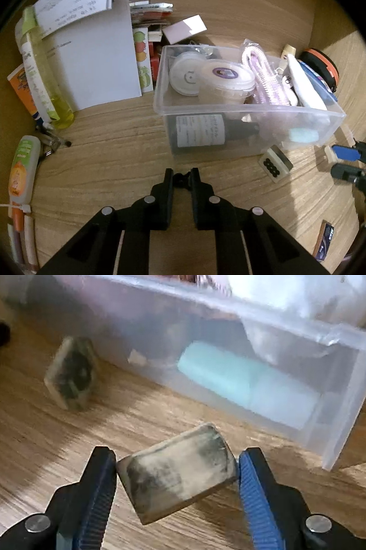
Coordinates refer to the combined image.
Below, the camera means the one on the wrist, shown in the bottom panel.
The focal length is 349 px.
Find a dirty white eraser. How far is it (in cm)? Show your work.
Location: (175, 474)
Edges: (128, 495), (230, 448)
Size in pixels = √((230 − 128)² + (495 − 448)²) = 112 px
Real size ≈ 3.9 cm
Distance from the camera = focal length × real size ÷ size in pixels = 349 × 3.9 ÷ 112 = 12.2 cm
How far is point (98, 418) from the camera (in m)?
0.18
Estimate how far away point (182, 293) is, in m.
0.12
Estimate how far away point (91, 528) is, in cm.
8.0
